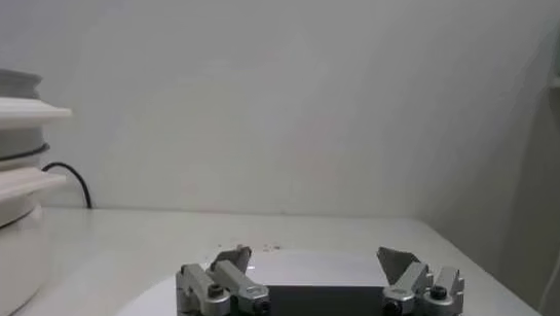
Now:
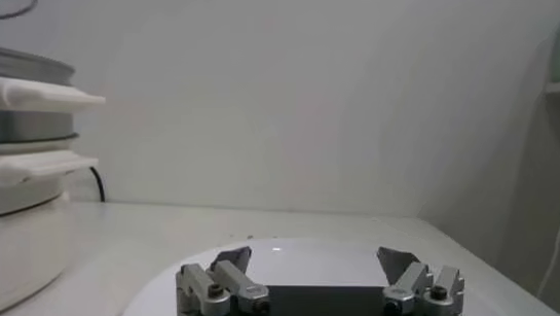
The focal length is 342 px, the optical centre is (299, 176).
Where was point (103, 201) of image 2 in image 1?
[88, 207]
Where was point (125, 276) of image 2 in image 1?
[102, 297]
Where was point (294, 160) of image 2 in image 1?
[287, 162]
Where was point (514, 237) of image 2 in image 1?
[517, 238]
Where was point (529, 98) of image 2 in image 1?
[533, 93]
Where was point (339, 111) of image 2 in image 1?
[333, 111]
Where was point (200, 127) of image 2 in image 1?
[189, 130]
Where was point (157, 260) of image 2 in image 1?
[138, 277]
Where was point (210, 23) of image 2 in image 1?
[196, 21]
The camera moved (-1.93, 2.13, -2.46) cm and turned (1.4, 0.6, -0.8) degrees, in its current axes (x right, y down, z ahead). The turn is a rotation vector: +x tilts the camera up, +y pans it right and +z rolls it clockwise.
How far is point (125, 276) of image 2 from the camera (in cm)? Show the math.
Match in image 1: (102, 297)
Lens distortion: small
Corrected for the turn = (102, 297) rotated by (-1.4, -0.6, 0.8) degrees = (94, 304)
Disparity in x = 94 − 125 = -31 px
Pixels from centre = 94 − 299 = -205 px
Depth = (focal length × move right − pixels from centre × move ahead) ÷ disparity = (342 × (-1.93) − (-205) × (-2.46)) ÷ (-31) = (-660.06 − 504.3) ÷ (-31) = -1164.36 ÷ (-31) = 37.6 cm
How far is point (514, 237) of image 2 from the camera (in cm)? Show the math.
Match in image 1: (517, 238)
Lens distortion: small
Corrected for the turn = (517, 238) rotated by (-1.4, -0.6, 0.8) degrees = (512, 249)
Disparity in y = 249 − 237 = 12 px
Pixels from centre = 249 − 176 = 73 px
Depth = (focal length × move down − pixels from centre × move ahead) ÷ disparity = (342 × 2.13 − 73 × (-2.46)) ÷ 12 = (728.46 − (-179.58)) ÷ 12 = 908.04 ÷ 12 = 75.7 cm
